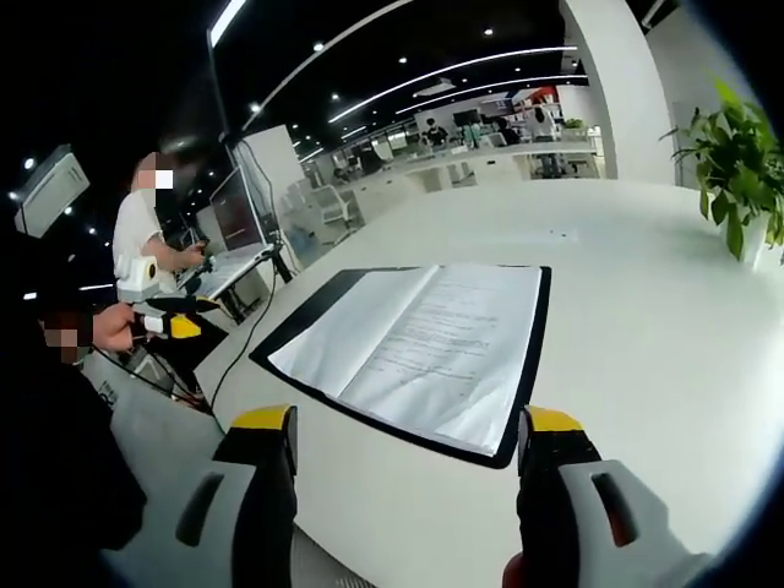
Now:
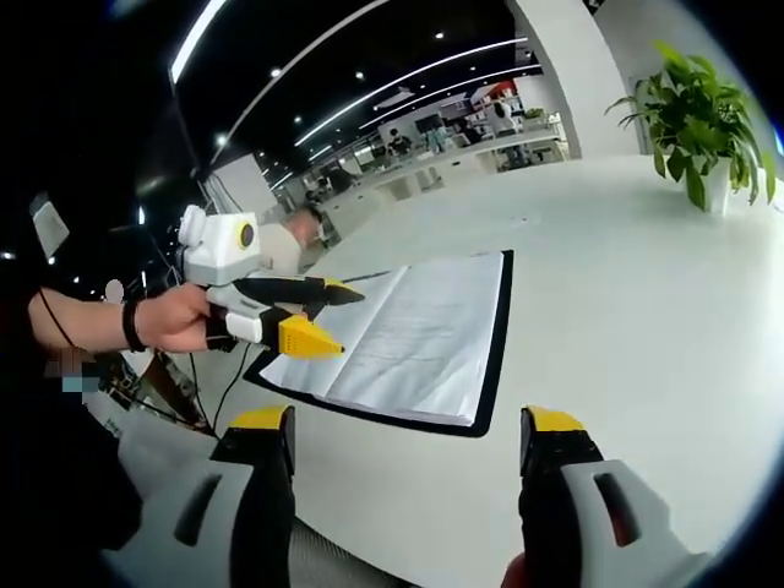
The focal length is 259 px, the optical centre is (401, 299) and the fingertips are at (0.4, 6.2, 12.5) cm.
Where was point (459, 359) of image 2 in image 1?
[490, 382]
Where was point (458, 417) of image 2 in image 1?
[483, 446]
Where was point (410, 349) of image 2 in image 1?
[437, 361]
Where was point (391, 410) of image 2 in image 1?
[410, 427]
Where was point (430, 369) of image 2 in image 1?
[457, 388]
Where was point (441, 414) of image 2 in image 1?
[465, 441]
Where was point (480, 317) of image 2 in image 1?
[514, 337]
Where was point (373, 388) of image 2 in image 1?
[392, 399]
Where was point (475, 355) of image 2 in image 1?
[506, 380]
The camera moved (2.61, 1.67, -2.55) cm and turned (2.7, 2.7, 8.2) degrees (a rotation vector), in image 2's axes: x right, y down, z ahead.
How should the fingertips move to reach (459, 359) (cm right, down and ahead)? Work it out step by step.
In image 1: (490, 382)
Lens distortion: too large to triangulate
Estimated depth ≈ 25.6 cm
Right of the camera ≈ 6.0 cm
Down from the camera ≈ 6.1 cm
From the fingertips = (right, down, depth) − fingertips = (6.0, 6.1, 25.6) − (0.4, 6.2, 12.5) = (5.6, -0.1, 13.1) cm
Would closing now pinch that exact spot? no
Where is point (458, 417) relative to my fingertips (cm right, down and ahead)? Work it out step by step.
In image 1: (483, 446)
Lens distortion: too large to triangulate
Estimated depth ≈ 20.5 cm
Right of the camera ≈ 5.0 cm
Down from the camera ≈ 10.2 cm
From the fingertips = (right, down, depth) − fingertips = (5.0, 10.2, 20.5) − (0.4, 6.2, 12.5) = (4.6, 4.0, 8.0) cm
Would closing now pinch that exact spot? no
